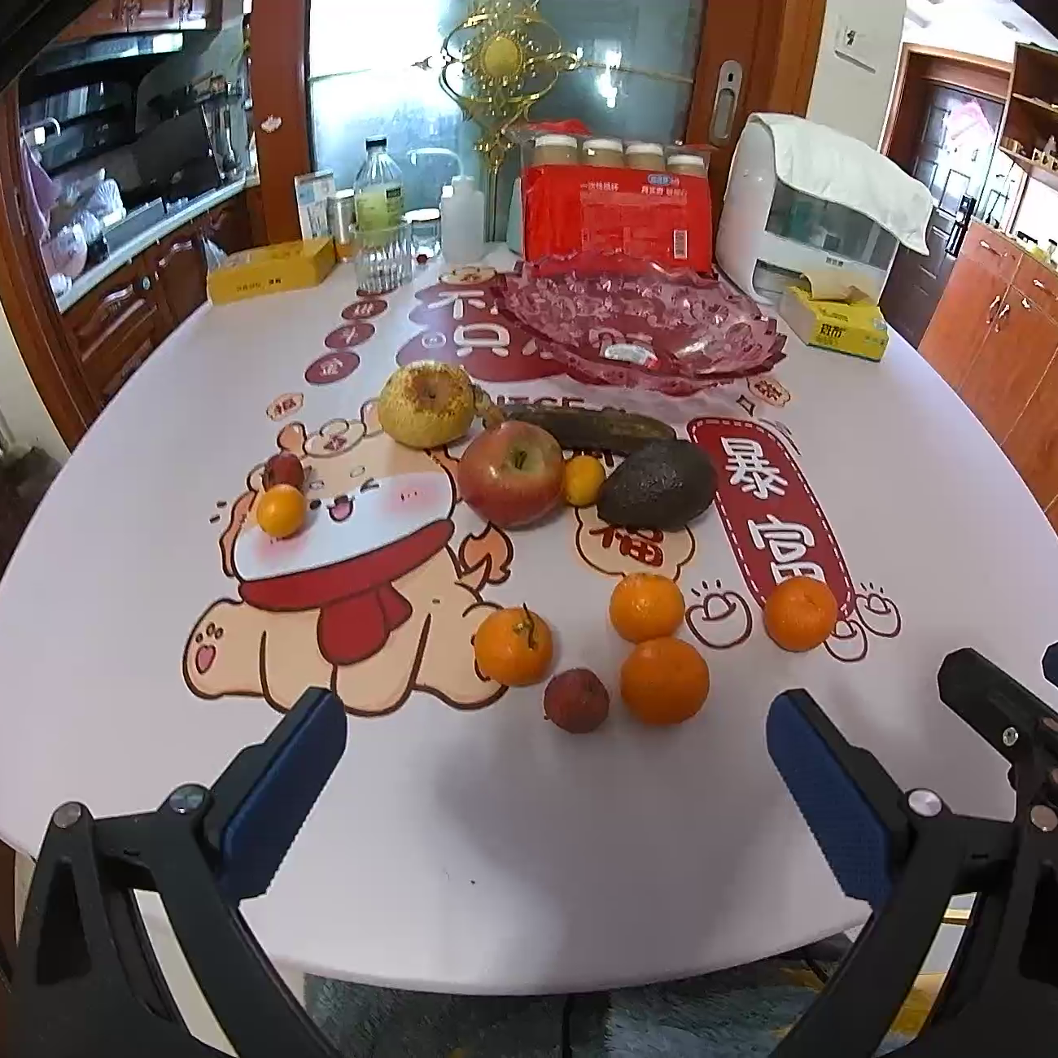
Is this statement true or false: the tissue box @ (x=834, y=322) is larger than the lychee in real life? -> True
Which of the tissue box @ (x=834, y=322) or the lychee would be the wrong answer to 'which is smaller in real life?' -> The tissue box
Suppose the camera were aimed squarely at the yellow pear. Which way, right or left, should it pan to center the avocado? -> Right
Applying a synthetic depth-of-field filter focused right near the lens, which would lose less detail, the cucumber or the lychee? -> The lychee
